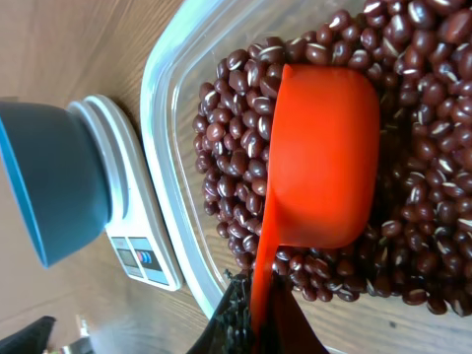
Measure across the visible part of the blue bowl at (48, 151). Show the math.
Real size: about 13.9 cm
Edges: (33, 104), (81, 248)
Size in pixels = sqrt((81 - 33)^2 + (248 - 104)^2) = 152 px
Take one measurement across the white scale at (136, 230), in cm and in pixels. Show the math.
Real size: about 21.2 cm
Edges: (93, 95), (154, 285)
Size in pixels = sqrt((154 - 93)^2 + (285 - 95)^2) = 200 px
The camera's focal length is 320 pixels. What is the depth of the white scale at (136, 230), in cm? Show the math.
Depth = focal length * real size / size in pixels = 320 * 21.2 / 200 = 33.9 cm
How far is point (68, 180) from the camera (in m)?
0.27
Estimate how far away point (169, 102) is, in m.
0.12
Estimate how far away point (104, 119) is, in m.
0.31
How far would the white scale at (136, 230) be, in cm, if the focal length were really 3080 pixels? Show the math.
Depth = focal length * real size / size in pixels = 3080 * 21.2 / 200 = 326.5 cm
